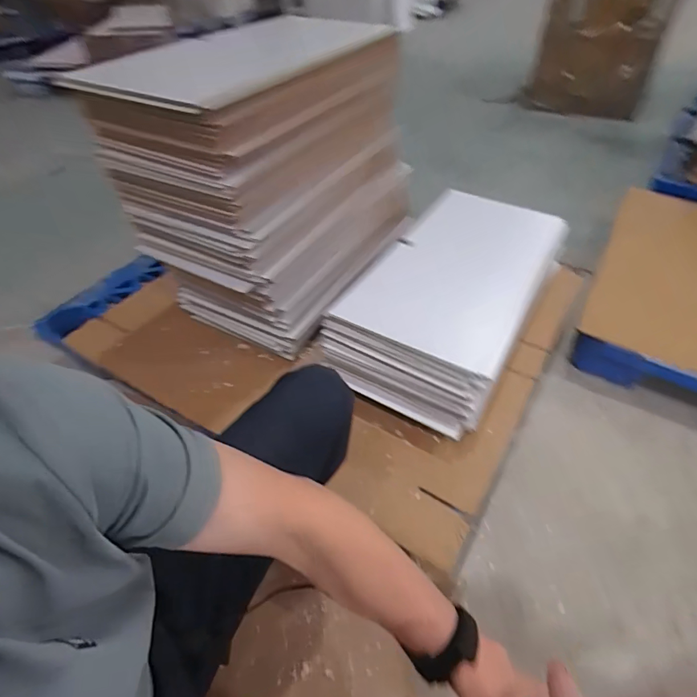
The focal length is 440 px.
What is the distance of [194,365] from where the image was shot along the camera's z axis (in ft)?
3.514

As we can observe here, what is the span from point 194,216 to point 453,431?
0.637 m

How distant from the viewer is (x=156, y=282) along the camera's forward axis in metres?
1.285

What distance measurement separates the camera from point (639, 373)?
112.7 centimetres

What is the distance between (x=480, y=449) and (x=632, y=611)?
1.310ft

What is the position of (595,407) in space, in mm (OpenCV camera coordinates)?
(653, 157, 1145)

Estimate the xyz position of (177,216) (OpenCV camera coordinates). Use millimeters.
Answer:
(-327, -252, 855)

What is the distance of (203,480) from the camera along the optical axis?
306mm

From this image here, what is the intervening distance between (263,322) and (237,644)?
0.627m

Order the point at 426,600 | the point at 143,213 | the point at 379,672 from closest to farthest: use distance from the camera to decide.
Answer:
the point at 426,600
the point at 379,672
the point at 143,213

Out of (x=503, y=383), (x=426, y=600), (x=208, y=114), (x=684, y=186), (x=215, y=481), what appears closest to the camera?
(x=215, y=481)

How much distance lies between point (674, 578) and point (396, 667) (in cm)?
57.4

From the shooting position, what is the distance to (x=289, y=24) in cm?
109.4

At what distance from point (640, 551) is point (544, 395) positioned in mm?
399

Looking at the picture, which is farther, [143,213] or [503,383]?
[503,383]

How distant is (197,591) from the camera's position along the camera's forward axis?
503 millimetres

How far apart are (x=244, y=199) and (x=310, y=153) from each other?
0.737 ft

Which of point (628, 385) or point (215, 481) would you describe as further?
point (628, 385)

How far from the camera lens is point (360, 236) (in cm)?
114.6

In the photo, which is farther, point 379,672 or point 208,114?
point 379,672

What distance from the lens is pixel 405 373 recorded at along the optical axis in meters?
0.864

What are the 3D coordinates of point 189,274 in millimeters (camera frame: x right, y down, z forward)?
(-332, -154, 930)

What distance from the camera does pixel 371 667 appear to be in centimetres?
75.8
